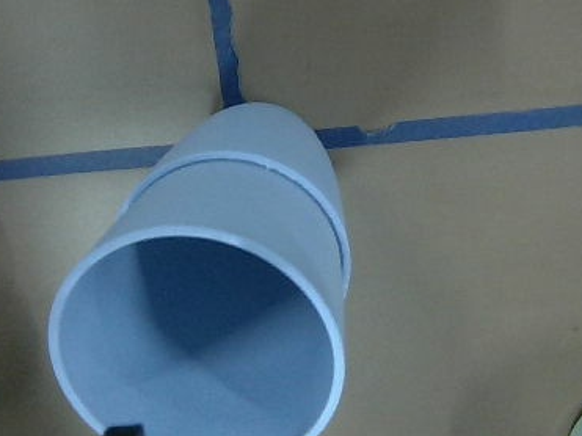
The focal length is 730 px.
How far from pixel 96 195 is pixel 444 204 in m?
0.163

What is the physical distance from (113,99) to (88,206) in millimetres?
55

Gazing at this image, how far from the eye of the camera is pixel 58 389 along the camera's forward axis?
0.393 metres

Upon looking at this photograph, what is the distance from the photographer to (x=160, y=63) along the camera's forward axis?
0.318m

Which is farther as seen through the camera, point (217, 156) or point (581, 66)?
point (581, 66)

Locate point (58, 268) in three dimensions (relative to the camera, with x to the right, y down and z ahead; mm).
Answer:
(-114, 25, 363)

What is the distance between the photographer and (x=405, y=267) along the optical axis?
1.148 feet

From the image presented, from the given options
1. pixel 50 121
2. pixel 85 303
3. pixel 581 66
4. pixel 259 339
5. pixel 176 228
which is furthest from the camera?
pixel 50 121

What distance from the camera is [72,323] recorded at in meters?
0.204

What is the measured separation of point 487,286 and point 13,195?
0.230 metres

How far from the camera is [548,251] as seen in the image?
34.1 cm

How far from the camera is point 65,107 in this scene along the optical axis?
1.081ft

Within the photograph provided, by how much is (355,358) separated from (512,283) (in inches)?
3.42

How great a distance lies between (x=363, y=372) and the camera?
37.6 centimetres

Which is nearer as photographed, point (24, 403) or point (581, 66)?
point (581, 66)

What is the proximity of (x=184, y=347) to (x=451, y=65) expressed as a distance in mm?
162

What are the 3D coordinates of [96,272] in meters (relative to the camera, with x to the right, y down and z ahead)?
(-0.055, 0.015, 0.209)

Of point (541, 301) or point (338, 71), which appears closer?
point (338, 71)

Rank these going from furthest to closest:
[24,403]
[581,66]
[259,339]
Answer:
1. [24,403]
2. [581,66]
3. [259,339]

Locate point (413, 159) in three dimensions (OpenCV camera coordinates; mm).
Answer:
(55, -27, 327)

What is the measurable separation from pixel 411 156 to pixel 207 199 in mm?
152

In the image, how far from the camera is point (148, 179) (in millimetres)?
239

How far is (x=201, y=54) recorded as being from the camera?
12.40 inches
